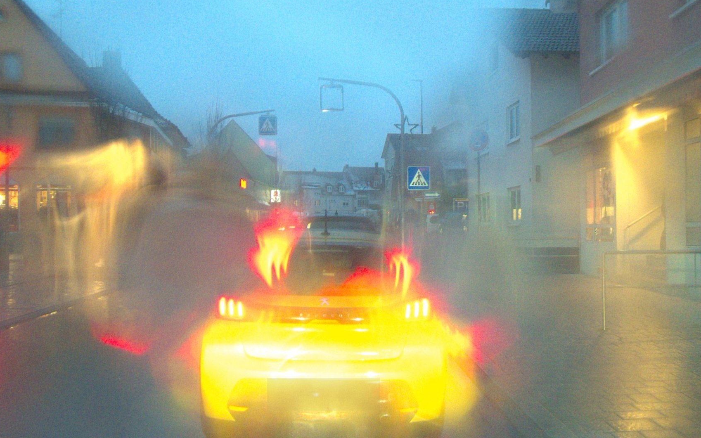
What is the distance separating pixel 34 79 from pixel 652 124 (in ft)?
100

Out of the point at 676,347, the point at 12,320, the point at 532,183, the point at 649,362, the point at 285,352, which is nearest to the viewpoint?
the point at 285,352

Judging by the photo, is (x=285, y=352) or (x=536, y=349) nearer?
(x=285, y=352)

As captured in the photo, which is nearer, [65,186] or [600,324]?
[600,324]

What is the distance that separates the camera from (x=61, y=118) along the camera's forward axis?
111ft

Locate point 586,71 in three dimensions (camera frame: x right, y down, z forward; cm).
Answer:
(595, -354, 1684)

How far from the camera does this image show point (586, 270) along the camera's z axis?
16939 mm

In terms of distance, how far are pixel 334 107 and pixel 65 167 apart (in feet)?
59.6

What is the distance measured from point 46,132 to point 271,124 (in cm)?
1672

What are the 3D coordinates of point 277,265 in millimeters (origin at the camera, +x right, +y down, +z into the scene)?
(-511, 308, 4677)

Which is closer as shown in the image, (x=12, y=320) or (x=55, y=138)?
(x=12, y=320)

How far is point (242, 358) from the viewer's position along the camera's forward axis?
4264 mm

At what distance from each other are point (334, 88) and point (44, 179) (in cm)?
1888

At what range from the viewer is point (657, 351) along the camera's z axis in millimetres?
7264

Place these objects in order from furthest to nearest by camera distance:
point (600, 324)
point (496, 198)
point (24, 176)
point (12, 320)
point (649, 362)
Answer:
point (24, 176)
point (496, 198)
point (12, 320)
point (600, 324)
point (649, 362)

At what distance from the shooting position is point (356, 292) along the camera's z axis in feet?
14.2

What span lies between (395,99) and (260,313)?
18.5 m

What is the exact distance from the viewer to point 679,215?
456 inches

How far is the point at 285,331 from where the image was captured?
422 centimetres

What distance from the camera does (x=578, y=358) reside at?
7174 millimetres

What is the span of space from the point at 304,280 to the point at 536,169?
715 inches

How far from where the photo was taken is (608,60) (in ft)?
52.1

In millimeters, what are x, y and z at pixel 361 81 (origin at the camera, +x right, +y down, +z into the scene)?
(352, -4385, 22267)
